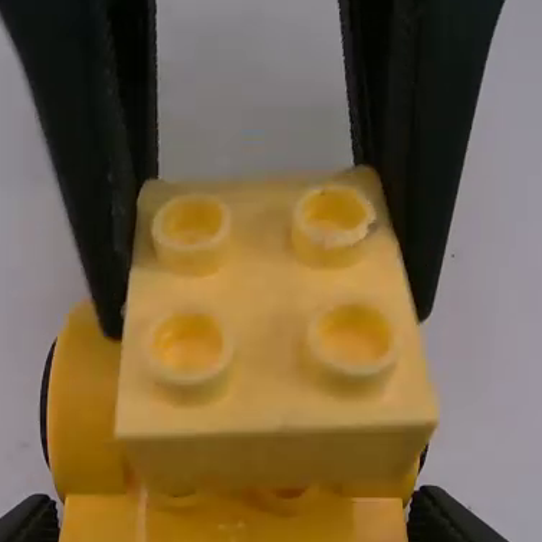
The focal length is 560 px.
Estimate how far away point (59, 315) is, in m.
0.127
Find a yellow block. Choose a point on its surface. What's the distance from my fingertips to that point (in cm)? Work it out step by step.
Where the fingertips would meet: at (233, 522), depth ~ 9.5 cm
Yellow block: at (273, 367), depth ~ 5.9 cm
Forward = object depth - fingertip depth = 5.9 - 9.5 = -3.6 cm
Right of the fingertips ~ 0.4 cm
Down from the fingertips ~ -2.9 cm
Distance = sqrt(forward**2 + right**2 + down**2) = sqrt((-3.6)**2 + 0.4**2 + (-2.9)**2) = 4.6 cm
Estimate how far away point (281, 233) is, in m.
0.069
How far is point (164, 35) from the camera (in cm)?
18.6
